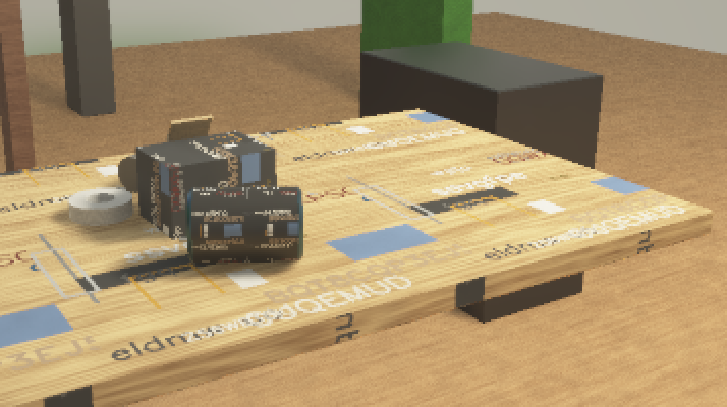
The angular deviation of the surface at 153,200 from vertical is 0 deg.
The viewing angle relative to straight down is 70 deg.
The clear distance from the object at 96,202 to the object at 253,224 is 12 cm.
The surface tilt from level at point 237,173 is 90 deg.
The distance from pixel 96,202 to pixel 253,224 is 26 cm.
